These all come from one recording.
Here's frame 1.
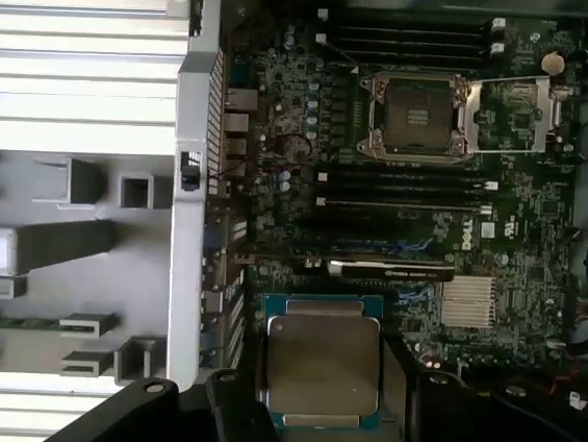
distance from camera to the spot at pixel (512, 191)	36.1 cm
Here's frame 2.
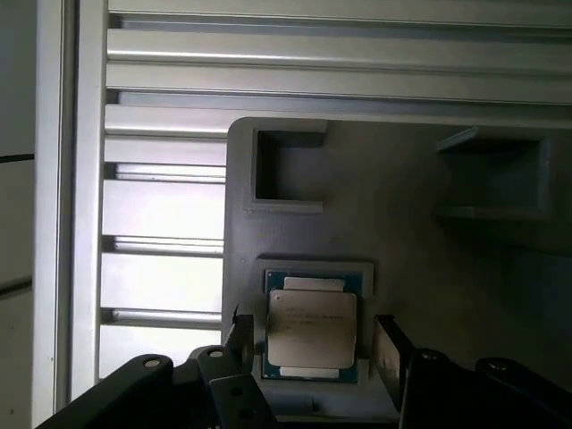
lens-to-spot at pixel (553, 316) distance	14.4 cm
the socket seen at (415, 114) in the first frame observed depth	35.5 cm
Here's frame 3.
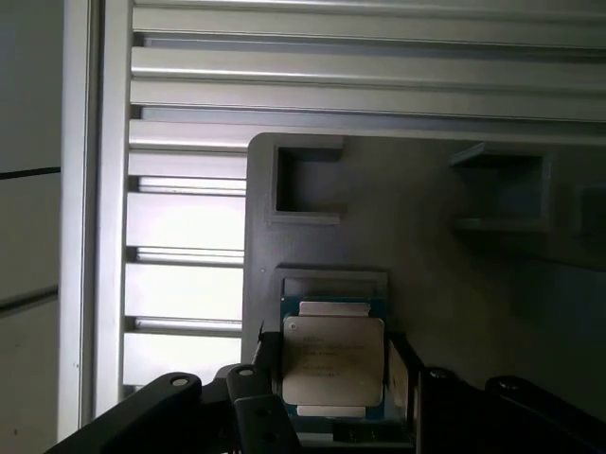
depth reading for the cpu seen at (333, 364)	15.5 cm
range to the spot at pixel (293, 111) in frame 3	20.6 cm
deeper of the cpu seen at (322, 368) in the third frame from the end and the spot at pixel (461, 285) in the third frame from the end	The spot at pixel (461, 285) in the third frame from the end
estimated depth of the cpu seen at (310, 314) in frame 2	16.9 cm
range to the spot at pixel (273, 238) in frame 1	36.1 cm
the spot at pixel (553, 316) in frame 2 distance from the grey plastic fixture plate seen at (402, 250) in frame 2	6.7 cm
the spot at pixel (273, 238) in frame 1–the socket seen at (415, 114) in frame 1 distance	16.3 cm
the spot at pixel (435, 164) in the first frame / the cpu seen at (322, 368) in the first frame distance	25.3 cm
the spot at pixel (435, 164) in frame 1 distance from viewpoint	35.7 cm
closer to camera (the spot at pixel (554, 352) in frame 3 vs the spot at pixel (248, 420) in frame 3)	The spot at pixel (248, 420) in frame 3
